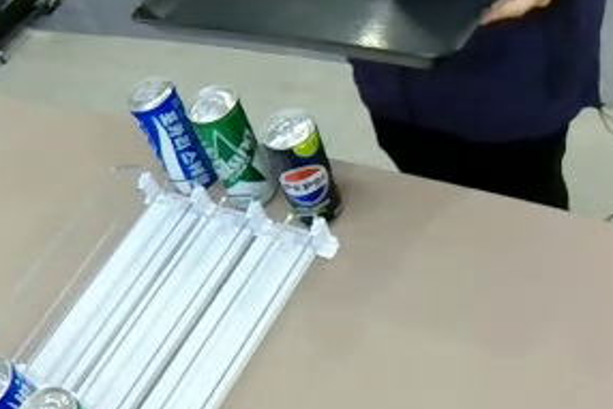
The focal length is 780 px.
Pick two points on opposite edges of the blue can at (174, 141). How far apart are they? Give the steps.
Actual size ≈ 12.5 cm
Edges: (144, 81), (196, 185)
Size in the image = √((196 − 144)² + (185 − 81)²) = 116 px
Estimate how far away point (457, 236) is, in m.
0.700
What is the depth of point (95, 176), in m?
0.927
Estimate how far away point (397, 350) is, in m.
0.654
